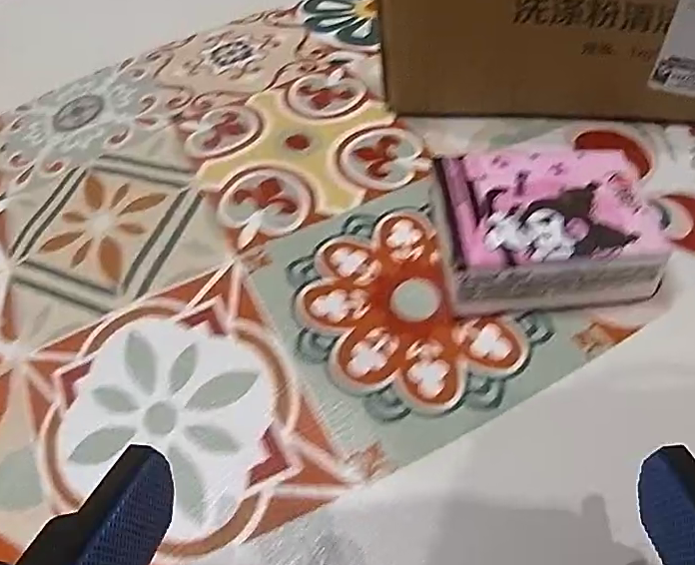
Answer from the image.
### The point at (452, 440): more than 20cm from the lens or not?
No.

